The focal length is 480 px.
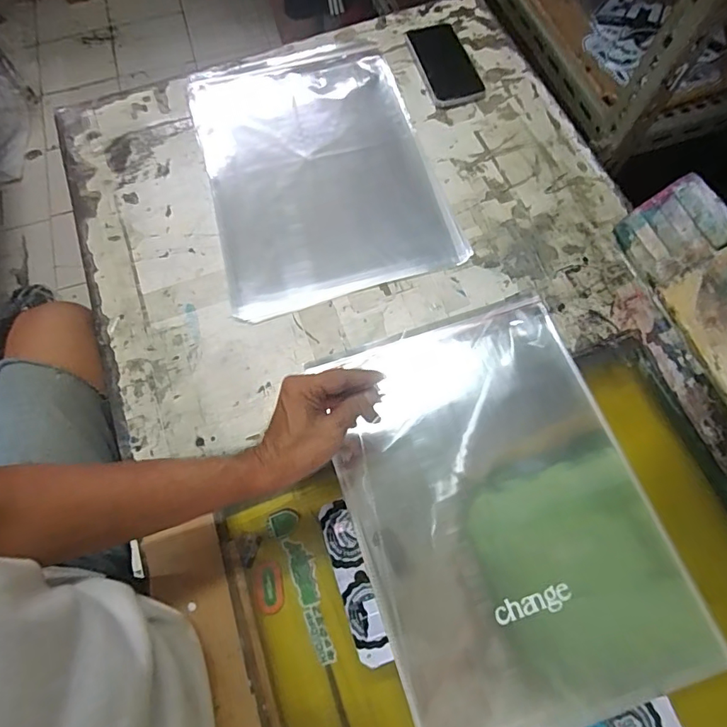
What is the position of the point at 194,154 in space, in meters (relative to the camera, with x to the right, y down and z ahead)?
(-0.243, -0.301, 0.698)

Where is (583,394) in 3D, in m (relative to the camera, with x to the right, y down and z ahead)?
(0.255, 0.036, 0.562)

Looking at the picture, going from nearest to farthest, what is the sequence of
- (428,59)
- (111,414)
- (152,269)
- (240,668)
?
1. (240,668)
2. (111,414)
3. (152,269)
4. (428,59)

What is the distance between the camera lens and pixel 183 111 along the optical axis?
73.8cm

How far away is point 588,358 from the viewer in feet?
1.89

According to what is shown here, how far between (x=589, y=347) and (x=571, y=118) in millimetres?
368

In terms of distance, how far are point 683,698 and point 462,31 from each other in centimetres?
94.4

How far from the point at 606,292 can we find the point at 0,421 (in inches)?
27.69

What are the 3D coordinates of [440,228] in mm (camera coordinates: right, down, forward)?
(101, -179, 641)

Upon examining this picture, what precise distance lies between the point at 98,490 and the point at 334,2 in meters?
1.66

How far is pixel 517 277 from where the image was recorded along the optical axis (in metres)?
0.62

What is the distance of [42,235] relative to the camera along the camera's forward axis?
1582 mm

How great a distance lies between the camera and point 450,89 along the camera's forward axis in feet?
2.39

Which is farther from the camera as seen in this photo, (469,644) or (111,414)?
(111,414)

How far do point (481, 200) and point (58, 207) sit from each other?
1.53m

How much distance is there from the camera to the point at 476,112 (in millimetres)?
719

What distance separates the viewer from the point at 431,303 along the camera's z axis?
0.60 m

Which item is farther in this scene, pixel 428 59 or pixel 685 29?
pixel 428 59

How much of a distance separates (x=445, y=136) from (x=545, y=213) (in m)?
0.19

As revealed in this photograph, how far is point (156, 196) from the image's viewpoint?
0.68 m

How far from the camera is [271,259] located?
63.5 centimetres

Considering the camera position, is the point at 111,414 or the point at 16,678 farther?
the point at 111,414

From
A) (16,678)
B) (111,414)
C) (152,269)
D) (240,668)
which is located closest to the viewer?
(16,678)
